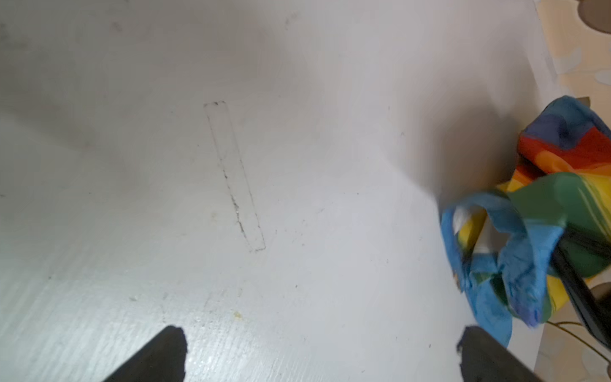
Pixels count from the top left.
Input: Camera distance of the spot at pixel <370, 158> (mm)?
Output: 234
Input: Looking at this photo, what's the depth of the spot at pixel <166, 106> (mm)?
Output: 149
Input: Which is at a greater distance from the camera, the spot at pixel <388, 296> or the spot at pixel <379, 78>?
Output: spot at pixel <388, 296>
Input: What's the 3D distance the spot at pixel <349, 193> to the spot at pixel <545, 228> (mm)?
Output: 138
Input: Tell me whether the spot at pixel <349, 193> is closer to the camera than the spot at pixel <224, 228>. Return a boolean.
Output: false
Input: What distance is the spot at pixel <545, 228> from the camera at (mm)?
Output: 183
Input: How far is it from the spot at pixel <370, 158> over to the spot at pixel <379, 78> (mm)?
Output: 63
